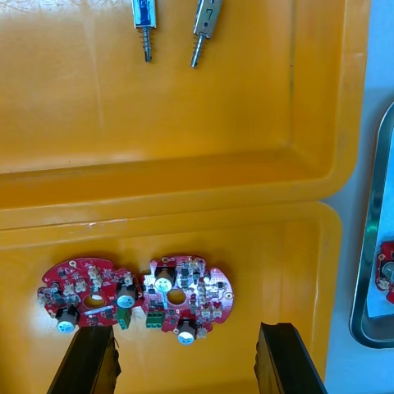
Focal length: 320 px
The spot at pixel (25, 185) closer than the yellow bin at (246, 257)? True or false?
true
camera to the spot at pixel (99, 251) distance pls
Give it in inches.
About 11.5 inches from the camera.
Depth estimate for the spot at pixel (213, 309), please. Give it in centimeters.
31.2 centimeters.
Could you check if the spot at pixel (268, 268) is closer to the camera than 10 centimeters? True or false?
false
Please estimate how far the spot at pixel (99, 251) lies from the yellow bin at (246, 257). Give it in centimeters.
13.6 centimeters
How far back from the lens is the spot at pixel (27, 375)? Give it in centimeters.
The spot at pixel (27, 375) sits about 34.4 centimeters away.
